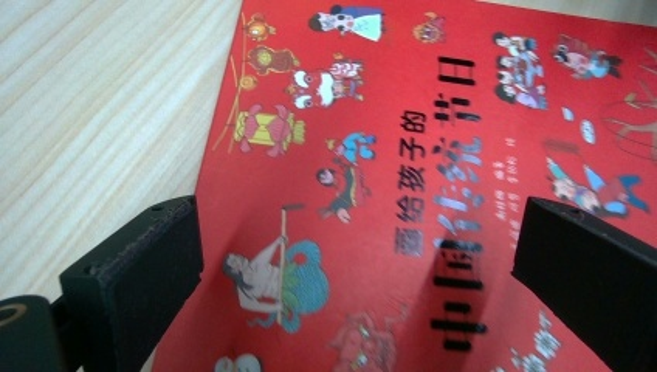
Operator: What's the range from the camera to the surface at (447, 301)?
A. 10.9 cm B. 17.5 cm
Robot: A
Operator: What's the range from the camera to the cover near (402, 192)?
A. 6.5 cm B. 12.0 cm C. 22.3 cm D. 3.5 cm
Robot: B
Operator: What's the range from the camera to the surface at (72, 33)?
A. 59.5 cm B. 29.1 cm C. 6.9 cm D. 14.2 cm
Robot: D
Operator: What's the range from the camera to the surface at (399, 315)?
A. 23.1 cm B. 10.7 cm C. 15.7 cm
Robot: B
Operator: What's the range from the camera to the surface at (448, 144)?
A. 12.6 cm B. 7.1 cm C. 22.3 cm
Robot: A
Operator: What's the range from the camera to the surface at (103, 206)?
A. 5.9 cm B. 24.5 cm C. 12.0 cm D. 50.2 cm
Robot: C
